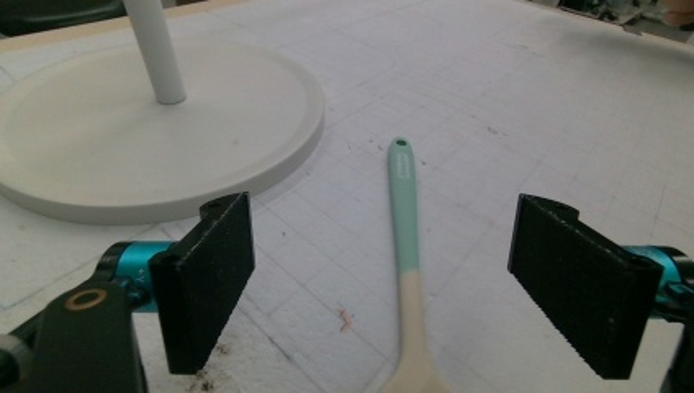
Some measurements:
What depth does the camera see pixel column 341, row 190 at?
Approx. 20.6 cm.
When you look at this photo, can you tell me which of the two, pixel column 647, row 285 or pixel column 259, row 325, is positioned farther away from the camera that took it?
Pixel column 259, row 325.
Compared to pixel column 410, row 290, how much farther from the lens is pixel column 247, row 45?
Approx. 15.9 cm.
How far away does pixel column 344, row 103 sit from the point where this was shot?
Approx. 27.8 cm.
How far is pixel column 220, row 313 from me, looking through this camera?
Approx. 8.2 cm.
